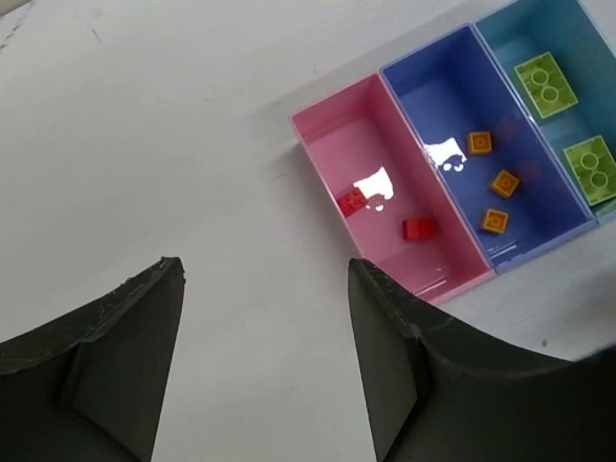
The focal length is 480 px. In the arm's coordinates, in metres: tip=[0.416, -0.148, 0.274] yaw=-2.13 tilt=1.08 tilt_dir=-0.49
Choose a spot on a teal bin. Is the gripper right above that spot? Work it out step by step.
Teal bin: at (592, 35)
Where the gripper would land: (311, 292)
Error right in the picture ≈ 0.212 m
Error up in the picture ≈ 0.179 m
Picture right, in the arm's axes = (cos(yaw), sin(yaw)) = (cos(-2.13), sin(-2.13)) = (-0.531, -0.848)
Picture up, in the arm's axes = (-sin(yaw), cos(yaw)) = (0.848, -0.531)
Move = error right × picture right + error up × picture up = 0.212 × (-0.531, -0.848) + 0.179 × (0.848, -0.531) = (0.039, -0.275) m
Target = tip + move = (0.416, -0.148) + (0.039, -0.275) = (0.455, -0.423) m
Distance to move = √(0.039² + (-0.275)²) = 0.278 m
Lined up (within 0.02 m)? 0.278 ≥ 0.02, so no
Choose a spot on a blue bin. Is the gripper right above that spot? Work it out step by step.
Blue bin: at (429, 91)
Where the gripper would land: (311, 292)
Error right in the picture ≈ 0.108 m
Error up in the picture ≈ 0.171 m
Picture right, in the arm's axes = (cos(yaw), sin(yaw)) = (cos(-2.13), sin(-2.13)) = (-0.531, -0.848)
Picture up, in the arm's axes = (-sin(yaw), cos(yaw)) = (0.848, -0.531)
Move = error right × picture right + error up × picture up = 0.108 × (-0.531, -0.848) + 0.171 × (0.848, -0.531) = (0.088, -0.182) m
Target = tip + move = (0.416, -0.148) + (0.088, -0.182) = (0.504, -0.330) m
Distance to move = √(0.088² + (-0.182)²) = 0.202 m
Lined up (within 0.02 m)? 0.202 ≥ 0.02, so no
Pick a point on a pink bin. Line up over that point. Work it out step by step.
Pink bin: at (347, 137)
Where the gripper would land: (311, 292)
Error right in the picture ≈ 0.035 m
Error up in the picture ≈ 0.133 m
Picture right, in the arm's axes = (cos(yaw), sin(yaw)) = (cos(-2.13), sin(-2.13)) = (-0.531, -0.848)
Picture up, in the arm's axes = (-sin(yaw), cos(yaw)) = (0.848, -0.531)
Move = error right × picture right + error up × picture up = 0.035 × (-0.531, -0.848) + 0.133 × (0.848, -0.531) = (0.094, -0.100) m
Target = tip + move = (0.416, -0.148) + (0.094, -0.100) = (0.510, -0.248) m
Distance to move = √(0.094² + (-0.100)²) = 0.137 m
Lined up already (within 0.02 m)? 0.137 ≥ 0.02, so no
